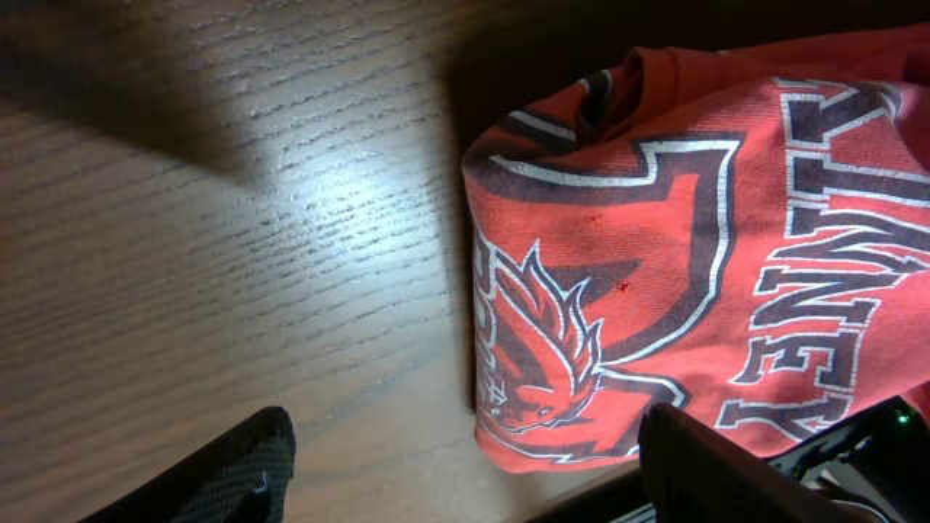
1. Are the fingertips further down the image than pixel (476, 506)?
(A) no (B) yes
A
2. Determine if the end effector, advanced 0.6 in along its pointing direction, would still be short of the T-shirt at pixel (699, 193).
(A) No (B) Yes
B
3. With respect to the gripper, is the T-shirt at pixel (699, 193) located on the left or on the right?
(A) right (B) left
A
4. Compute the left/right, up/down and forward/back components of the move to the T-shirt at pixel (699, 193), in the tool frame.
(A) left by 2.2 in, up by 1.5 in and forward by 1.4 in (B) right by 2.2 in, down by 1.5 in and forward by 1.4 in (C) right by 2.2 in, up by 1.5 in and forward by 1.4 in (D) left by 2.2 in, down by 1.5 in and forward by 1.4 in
C
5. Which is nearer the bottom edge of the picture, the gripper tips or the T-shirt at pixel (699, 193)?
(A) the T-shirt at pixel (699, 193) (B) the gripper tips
B
